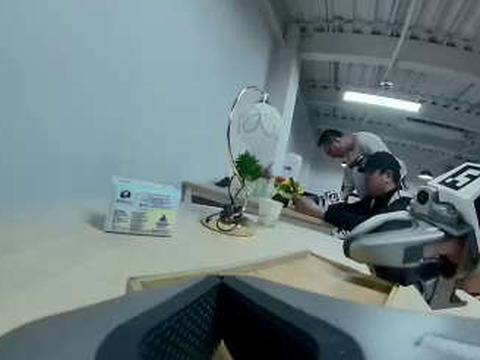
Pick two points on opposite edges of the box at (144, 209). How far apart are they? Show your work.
Real size ≈ 12.4 cm
Opposite edges: (110, 203), (176, 215)
Apparent size = √((176 - 110)² + (215 - 203)²) = 67 px
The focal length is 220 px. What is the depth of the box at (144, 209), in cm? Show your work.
Depth = focal length × real size / apparent size = 220 × 12.4 / 67 = 40.7 cm
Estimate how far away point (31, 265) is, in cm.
20.9
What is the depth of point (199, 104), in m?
1.49
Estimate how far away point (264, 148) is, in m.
0.62
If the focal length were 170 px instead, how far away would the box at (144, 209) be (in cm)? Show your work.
Depth = focal length × real size / apparent size = 170 × 12.4 / 67 = 31.5 cm
